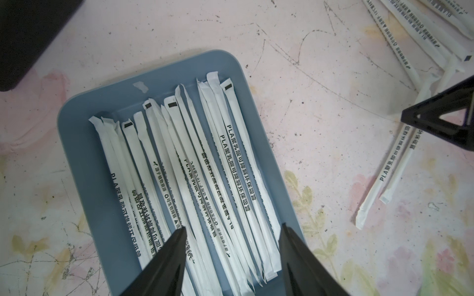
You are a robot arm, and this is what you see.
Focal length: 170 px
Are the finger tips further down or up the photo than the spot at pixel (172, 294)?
up

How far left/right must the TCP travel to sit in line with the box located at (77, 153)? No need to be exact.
left: 0.15 metres

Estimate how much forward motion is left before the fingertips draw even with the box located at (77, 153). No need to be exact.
around 0.08 metres

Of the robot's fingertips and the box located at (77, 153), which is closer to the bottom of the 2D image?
the robot's fingertips

